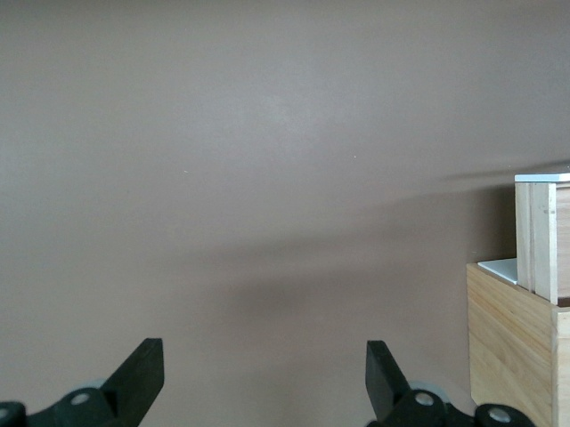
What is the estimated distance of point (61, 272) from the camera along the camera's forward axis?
0.587 metres

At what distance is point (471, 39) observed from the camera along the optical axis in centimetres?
53.6

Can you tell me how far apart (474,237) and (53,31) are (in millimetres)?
754

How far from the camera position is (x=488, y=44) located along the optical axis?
0.538m

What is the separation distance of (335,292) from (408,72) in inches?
14.89

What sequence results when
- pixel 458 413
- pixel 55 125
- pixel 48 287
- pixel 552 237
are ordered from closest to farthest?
pixel 458 413, pixel 552 237, pixel 55 125, pixel 48 287

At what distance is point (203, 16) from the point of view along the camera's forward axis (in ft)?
1.736

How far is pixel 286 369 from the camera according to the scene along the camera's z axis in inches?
24.19

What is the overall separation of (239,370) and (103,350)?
243 mm

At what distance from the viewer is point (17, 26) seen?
0.530 metres

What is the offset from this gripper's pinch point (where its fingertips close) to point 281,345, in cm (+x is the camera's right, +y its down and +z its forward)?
(0.0, 16.4, 44.4)

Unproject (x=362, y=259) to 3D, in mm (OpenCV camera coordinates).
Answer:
(128, 71, 586)

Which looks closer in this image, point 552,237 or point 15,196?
point 552,237

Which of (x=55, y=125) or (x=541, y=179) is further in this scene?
(x=55, y=125)

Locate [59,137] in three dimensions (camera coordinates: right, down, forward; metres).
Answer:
(-0.370, -0.130, 0.554)

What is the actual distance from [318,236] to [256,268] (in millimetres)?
118

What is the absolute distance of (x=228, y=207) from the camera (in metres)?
0.572

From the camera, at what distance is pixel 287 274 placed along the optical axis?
1.934 feet

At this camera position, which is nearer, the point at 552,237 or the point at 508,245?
the point at 552,237

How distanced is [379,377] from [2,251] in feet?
2.263

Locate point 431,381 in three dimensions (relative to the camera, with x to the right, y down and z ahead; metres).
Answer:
(0.260, 0.297, 0.620)

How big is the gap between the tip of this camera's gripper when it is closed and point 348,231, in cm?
43.2

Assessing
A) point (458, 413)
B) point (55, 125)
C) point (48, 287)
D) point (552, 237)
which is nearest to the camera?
point (458, 413)

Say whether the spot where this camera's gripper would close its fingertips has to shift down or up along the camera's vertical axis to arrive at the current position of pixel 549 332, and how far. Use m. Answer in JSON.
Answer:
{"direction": "down", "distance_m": 0.074}

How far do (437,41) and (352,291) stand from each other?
16.79 inches

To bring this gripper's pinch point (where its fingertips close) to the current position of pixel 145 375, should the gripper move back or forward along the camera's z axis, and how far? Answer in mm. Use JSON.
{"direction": "back", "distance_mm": 32}

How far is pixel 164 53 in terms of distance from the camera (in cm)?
53.7
